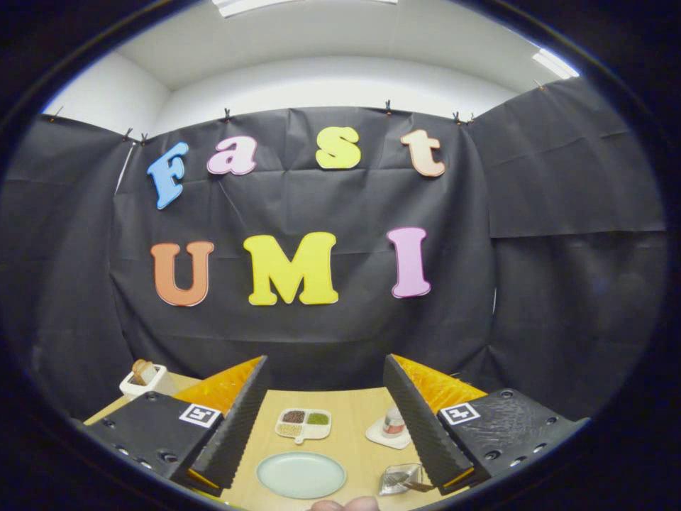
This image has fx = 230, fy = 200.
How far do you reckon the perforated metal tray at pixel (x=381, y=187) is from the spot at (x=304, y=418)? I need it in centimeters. Can't see any perforated metal tray
Does the spot at (x=231, y=220) lie beyond 120 cm of the camera? Return a boolean. False
Where in the image can you see a divided dish? (x=303, y=424)
Tell me which of the spot at (x=233, y=389) and the spot at (x=401, y=222) sits nearer to the lens. spot at (x=233, y=389)
